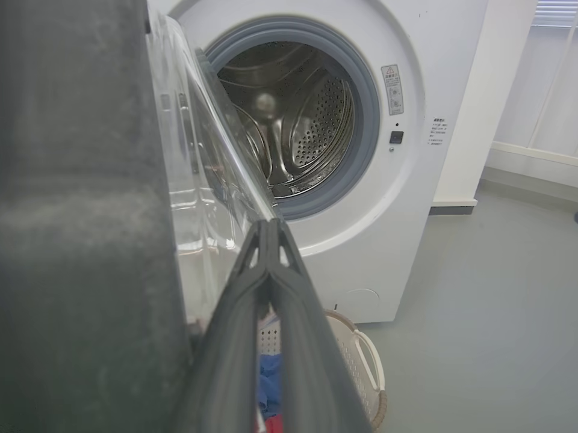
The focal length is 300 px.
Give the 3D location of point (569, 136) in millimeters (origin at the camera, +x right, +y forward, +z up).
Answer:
(1462, 1493, 416)

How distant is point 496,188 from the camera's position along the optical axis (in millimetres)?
1576

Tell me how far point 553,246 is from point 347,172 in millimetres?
1114

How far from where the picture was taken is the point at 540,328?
778 mm

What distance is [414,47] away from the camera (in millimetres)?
442

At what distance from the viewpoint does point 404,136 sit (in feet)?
1.73

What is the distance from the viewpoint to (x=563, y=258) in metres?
1.07

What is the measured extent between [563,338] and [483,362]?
0.27m

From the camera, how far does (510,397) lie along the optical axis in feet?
2.00

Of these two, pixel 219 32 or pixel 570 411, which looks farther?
pixel 570 411

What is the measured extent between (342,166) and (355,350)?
0.34m

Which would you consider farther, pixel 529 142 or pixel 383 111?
pixel 529 142

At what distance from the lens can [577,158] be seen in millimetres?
1505

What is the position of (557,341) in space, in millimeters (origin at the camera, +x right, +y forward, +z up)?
(684, 740, -319)

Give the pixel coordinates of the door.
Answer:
(194, 168)

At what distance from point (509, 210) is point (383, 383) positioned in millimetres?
1341

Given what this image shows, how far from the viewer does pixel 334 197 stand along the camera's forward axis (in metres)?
0.57

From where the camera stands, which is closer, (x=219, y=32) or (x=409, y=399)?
(x=219, y=32)
